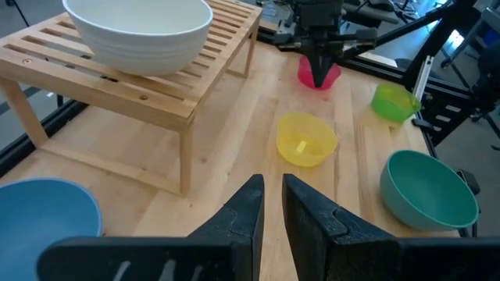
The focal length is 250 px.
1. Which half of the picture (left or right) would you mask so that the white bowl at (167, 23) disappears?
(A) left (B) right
(A) left
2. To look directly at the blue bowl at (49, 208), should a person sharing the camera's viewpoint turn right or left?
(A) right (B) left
(B) left
